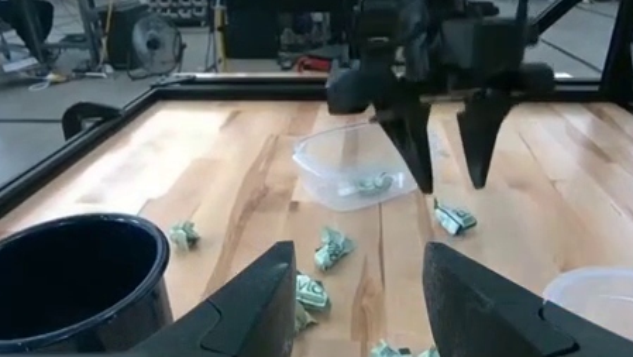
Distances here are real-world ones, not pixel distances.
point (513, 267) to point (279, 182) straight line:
258mm
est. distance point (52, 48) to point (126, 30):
712mm
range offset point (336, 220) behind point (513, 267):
66mm
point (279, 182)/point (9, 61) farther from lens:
point (9, 61)
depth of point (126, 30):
3647mm
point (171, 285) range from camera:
383mm
